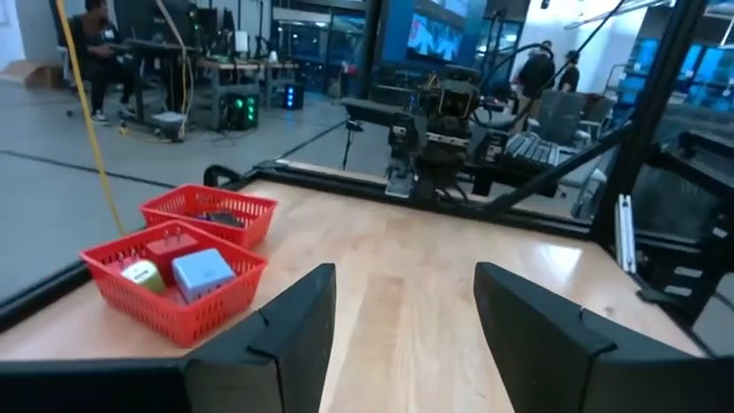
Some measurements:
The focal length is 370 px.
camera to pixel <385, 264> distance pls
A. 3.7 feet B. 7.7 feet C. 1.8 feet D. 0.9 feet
C
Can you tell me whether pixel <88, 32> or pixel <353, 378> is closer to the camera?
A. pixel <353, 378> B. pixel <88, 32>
A
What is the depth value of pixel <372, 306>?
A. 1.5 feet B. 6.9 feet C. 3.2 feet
A
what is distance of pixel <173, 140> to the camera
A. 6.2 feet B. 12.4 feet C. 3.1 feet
B
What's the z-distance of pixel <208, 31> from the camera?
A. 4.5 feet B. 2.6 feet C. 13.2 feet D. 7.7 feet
C
